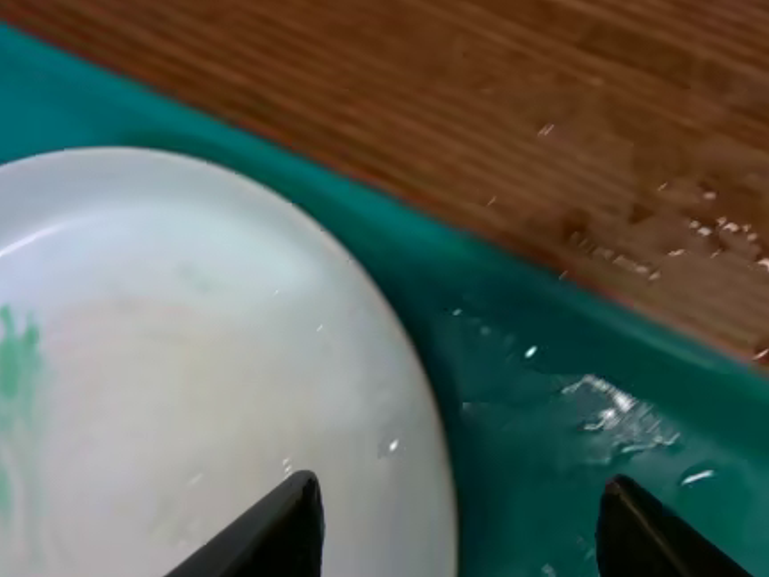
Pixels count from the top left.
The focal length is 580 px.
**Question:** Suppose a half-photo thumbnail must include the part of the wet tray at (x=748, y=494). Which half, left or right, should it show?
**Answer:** right

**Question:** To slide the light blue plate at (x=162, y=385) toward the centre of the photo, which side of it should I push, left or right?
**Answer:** left

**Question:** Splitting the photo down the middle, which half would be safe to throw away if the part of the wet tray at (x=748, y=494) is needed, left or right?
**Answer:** left

